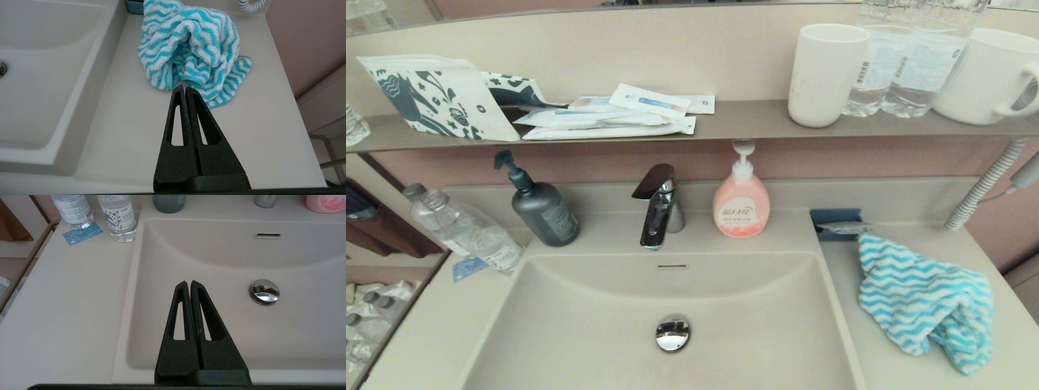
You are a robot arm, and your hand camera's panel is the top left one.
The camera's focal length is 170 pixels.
Give me the range from the camera to the spot at pixel column 12, row 135.
1. 325 millimetres
2. 197 millimetres
Answer: 1.
Is the spot at pixel column 11, row 95 nearer the camera than the spot at pixel column 90, row 136, or is it the reverse?
1. the spot at pixel column 90, row 136
2. the spot at pixel column 11, row 95
Answer: 1.
distance from the spot at pixel column 138, row 137 to the counter @ column 130, row 127?
1. 48 millimetres
2. 23 millimetres
Answer: 2.
